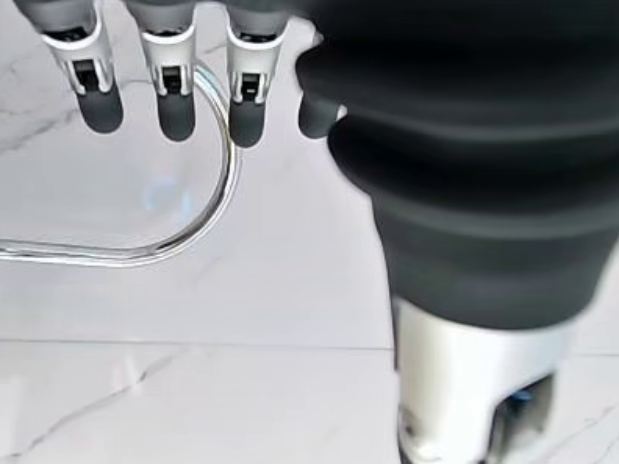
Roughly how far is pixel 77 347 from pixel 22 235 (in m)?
0.147

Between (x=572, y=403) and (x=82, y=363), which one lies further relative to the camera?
(x=572, y=403)

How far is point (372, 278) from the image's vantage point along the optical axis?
686 millimetres

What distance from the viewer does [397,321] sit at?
0.257ft

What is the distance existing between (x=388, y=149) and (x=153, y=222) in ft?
1.695

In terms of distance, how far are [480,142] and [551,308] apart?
24 mm

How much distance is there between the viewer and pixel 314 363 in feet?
2.232

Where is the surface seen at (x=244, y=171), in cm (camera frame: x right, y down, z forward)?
(-8.0, -7.3, 57.5)

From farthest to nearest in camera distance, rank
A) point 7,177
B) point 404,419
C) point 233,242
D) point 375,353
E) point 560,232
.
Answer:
1. point 375,353
2. point 233,242
3. point 7,177
4. point 404,419
5. point 560,232

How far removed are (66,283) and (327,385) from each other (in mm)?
384

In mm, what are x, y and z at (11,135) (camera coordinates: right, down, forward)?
(-302, -98, 460)

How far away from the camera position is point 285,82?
0.570 meters

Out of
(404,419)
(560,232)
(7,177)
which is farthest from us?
(7,177)

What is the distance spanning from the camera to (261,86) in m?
0.150

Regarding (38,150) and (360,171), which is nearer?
(360,171)

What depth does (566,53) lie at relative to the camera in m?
0.051

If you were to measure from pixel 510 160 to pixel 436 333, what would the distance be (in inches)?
1.05

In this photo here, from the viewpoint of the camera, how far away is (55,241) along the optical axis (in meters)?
0.501

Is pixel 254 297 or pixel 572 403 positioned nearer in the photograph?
pixel 254 297

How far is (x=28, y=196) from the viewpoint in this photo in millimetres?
479

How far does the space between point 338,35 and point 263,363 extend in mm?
623

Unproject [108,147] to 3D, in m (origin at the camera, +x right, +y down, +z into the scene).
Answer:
(-0.219, -0.091, 0.503)

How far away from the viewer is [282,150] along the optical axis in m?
0.587
